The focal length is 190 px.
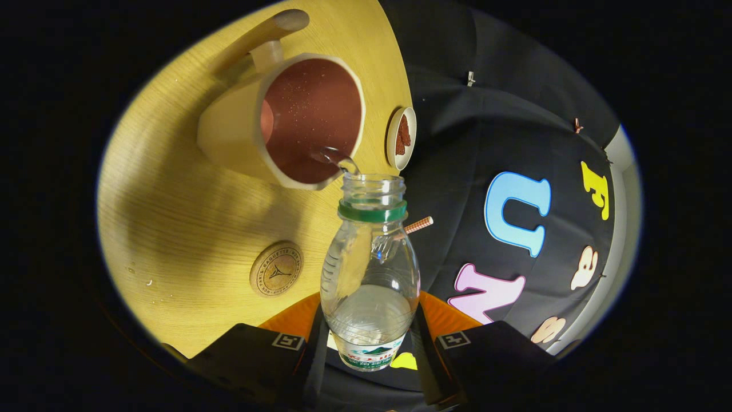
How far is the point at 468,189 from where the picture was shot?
577 mm

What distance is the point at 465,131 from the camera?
0.633 m

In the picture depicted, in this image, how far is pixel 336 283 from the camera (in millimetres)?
93

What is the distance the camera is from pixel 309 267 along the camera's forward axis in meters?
0.292

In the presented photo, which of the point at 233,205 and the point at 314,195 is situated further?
the point at 314,195

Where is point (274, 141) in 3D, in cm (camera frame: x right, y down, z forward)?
(-8.1, -6.9, 13.1)

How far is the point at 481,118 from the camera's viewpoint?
24.48 inches

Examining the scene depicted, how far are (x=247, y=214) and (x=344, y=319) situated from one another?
0.148m

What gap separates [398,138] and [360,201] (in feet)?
1.367

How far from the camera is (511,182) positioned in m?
0.528

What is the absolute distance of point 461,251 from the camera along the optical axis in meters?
0.538

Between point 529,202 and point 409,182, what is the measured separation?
468 millimetres

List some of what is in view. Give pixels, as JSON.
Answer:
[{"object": "yellow wooden counter", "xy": [172, 199]}, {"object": "big cream cup", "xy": [286, 121]}, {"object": "clear plastic bottle", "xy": [371, 274]}]

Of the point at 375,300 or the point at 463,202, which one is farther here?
the point at 463,202

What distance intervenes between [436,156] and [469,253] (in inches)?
16.21

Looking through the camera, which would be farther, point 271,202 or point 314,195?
point 314,195

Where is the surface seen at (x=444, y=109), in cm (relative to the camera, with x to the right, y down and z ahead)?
(32.7, -53.3, 66.6)

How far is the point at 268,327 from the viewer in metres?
0.074
